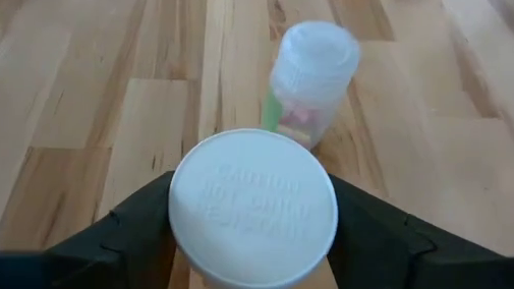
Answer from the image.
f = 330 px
If a printer prints this photo starting from its top edge, which of the pale green bottle @ (307, 88) or the white-capped bottle @ (254, 212) gets printed first?
[A] the pale green bottle
[B] the white-capped bottle
Answer: A
With two side-by-side cameras at this spot, which would have the bigger pixel offset between views: the pale green bottle @ (307, 88) or the white-capped bottle @ (254, 212)?
[A] the white-capped bottle
[B] the pale green bottle
Answer: A
Taking the top-left corner as the origin, which would have the minimum y pixel coordinate, the white-capped bottle @ (254, 212) or the pale green bottle @ (307, 88)?
[A] the white-capped bottle
[B] the pale green bottle
Answer: B
